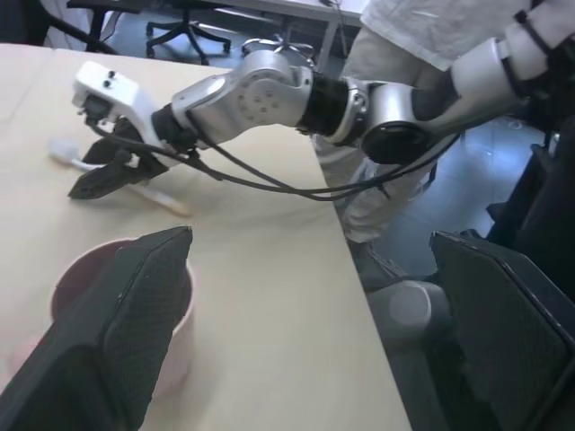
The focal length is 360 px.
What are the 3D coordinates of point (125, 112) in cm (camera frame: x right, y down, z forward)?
(-15.6, -10.1, 33.9)

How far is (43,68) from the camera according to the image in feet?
1.845

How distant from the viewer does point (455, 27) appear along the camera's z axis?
805 millimetres

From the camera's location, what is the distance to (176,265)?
0.089 m

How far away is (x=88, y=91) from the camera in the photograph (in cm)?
32.2

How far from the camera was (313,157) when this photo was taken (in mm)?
505

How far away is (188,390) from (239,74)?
0.900ft

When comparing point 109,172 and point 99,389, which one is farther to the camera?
point 109,172

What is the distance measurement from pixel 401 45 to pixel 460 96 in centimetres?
62.5

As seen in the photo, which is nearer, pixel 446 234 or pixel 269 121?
pixel 446 234

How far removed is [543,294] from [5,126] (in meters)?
0.571

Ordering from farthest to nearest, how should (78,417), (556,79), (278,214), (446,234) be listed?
(278,214)
(556,79)
(446,234)
(78,417)

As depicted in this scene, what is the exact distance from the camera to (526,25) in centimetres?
29.9

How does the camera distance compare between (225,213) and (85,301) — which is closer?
(85,301)

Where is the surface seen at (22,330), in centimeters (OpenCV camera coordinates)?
(-21.4, 9.2, 28.2)

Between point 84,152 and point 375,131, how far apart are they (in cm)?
34.8

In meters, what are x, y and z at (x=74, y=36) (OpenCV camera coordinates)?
(-0.644, -0.547, 1.052)

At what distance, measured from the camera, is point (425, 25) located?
828 millimetres

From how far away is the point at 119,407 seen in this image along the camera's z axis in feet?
0.203

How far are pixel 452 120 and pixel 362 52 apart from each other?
0.658 metres

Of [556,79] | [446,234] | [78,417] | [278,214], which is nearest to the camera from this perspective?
[78,417]

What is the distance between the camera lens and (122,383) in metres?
0.062

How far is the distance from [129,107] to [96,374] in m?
0.328
